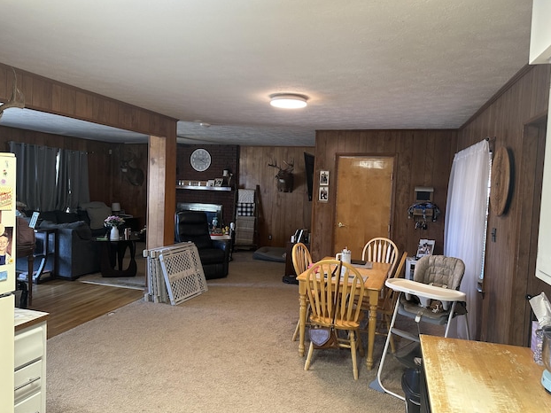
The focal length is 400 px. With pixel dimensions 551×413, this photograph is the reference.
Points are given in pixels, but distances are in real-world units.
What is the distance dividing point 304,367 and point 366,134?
365 centimetres

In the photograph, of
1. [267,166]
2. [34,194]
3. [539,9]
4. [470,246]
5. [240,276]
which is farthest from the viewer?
[267,166]

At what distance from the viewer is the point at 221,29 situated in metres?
2.15

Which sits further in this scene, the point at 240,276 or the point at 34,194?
the point at 34,194

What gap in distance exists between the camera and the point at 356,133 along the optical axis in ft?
19.3

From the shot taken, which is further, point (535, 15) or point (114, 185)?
point (114, 185)

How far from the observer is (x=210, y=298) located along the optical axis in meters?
5.13

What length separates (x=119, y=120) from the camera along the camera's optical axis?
4.26 metres

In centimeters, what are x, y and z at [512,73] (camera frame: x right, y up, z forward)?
(161, 90, 273)

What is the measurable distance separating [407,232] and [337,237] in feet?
3.33

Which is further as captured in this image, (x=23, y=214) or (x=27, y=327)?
(x=23, y=214)

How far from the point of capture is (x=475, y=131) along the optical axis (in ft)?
14.3

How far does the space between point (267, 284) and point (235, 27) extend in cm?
440

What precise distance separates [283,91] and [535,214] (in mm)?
2135

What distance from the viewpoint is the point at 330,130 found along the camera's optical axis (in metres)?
5.94

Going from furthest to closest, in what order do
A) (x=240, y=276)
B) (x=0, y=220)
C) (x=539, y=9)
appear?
(x=240, y=276), (x=0, y=220), (x=539, y=9)

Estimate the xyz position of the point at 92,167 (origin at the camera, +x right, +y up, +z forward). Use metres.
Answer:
(-4.17, 0.90, 9.16)

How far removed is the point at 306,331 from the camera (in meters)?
4.06

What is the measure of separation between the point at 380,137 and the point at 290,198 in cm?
336

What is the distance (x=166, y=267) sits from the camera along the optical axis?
485 cm

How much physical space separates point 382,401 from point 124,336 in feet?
7.84

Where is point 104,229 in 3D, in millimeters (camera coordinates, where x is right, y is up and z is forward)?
(-3443, -474, 8124)

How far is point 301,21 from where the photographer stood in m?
2.01
